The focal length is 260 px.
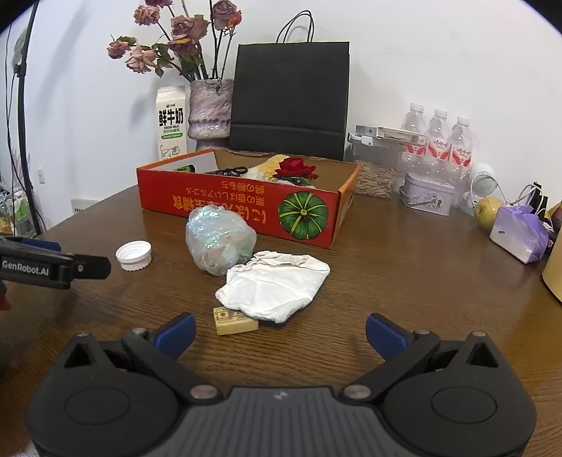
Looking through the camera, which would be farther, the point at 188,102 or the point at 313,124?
the point at 188,102

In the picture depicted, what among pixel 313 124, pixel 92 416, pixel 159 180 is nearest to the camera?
pixel 92 416

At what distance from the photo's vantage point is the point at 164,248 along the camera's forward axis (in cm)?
28.5

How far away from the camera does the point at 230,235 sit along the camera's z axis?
0.224 meters

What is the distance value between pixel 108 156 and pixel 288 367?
101.2 centimetres

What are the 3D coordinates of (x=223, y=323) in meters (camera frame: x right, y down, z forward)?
(-0.041, 0.049, 0.175)

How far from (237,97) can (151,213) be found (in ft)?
1.048

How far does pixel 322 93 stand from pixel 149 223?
1.296ft

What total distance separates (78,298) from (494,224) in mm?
613

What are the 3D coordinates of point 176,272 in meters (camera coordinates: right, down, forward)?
(-0.105, 0.019, 0.246)

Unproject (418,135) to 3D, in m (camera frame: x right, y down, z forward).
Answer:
(0.259, -0.225, 0.409)

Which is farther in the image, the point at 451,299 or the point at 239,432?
the point at 451,299

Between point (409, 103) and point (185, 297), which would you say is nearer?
point (185, 297)

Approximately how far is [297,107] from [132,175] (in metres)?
0.653

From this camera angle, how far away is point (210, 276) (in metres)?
0.244

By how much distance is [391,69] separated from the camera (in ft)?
1.496

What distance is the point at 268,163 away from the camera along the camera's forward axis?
0.392 meters

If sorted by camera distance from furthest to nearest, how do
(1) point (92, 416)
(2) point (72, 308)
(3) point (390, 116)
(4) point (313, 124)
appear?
(3) point (390, 116)
(4) point (313, 124)
(2) point (72, 308)
(1) point (92, 416)

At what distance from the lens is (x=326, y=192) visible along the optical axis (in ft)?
0.880

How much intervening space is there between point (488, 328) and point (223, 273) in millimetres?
265

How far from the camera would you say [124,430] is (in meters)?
0.037

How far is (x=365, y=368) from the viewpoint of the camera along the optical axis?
0.160m

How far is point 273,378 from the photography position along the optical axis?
0.153 meters
